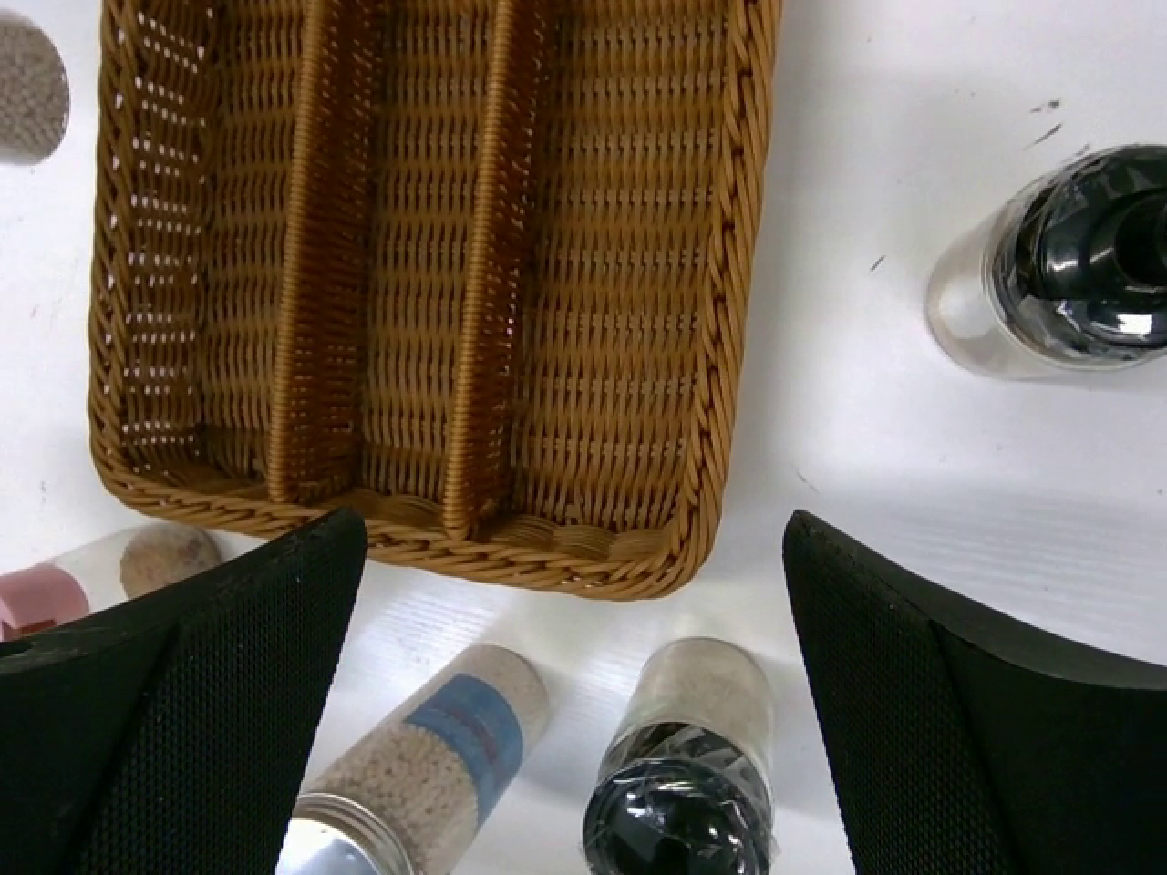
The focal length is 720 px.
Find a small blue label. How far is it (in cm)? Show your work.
Pixel: (467, 711)
Edges: (439, 687), (507, 784)
Size in pixels = sqrt((507 - 439)^2 + (784 - 687)^2) = 118 px
True size: about 4.8 cm
Depth = focal length * true size / size in pixels = 720 * 4.8 / 118 = 29.3 cm
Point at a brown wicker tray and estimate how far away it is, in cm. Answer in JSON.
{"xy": [423, 250], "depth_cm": 34.3}
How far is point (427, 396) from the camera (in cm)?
34.8
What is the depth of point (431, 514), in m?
0.33
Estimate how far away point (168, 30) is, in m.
0.33
